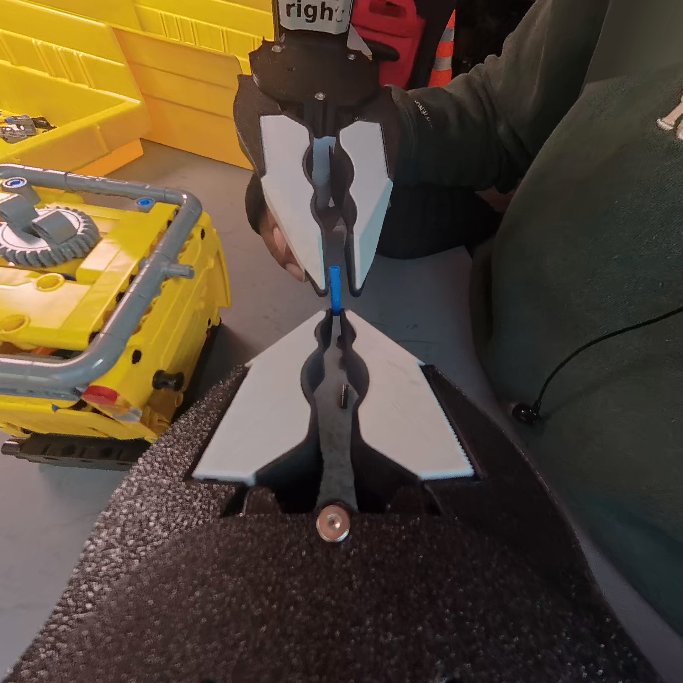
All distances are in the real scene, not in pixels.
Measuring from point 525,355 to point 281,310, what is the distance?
18.2cm

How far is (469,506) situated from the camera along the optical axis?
5.8cm

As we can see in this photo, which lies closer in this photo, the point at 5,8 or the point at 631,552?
the point at 631,552

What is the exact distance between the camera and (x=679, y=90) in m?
0.134

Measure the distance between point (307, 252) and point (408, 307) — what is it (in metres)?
0.137

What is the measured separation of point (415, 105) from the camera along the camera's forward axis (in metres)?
0.258

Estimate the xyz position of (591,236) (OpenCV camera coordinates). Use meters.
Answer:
(0.143, -0.060, 0.164)

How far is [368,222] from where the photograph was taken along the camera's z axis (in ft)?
0.456

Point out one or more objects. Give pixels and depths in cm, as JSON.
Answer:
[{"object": "grey gear", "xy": [42, 243], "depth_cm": 9.8}, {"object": "blue pin", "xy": [335, 284], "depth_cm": 13.3}, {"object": "grey table", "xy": [44, 517], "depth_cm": 13.8}, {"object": "yellow brick-built model", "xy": [111, 295], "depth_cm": 9.0}, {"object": "green sweatshirt", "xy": [591, 295], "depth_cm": 16.4}]

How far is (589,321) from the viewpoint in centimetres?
16.4

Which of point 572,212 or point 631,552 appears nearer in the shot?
point 631,552

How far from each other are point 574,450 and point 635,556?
0.053m

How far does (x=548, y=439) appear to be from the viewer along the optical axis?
0.582 feet

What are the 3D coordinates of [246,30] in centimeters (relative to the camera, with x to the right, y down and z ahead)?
(-13.0, -42.6, 39.3)

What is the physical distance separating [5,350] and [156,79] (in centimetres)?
34.3

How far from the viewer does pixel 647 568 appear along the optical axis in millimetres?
143

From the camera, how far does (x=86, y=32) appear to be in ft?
0.855

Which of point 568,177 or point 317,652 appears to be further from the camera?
point 568,177
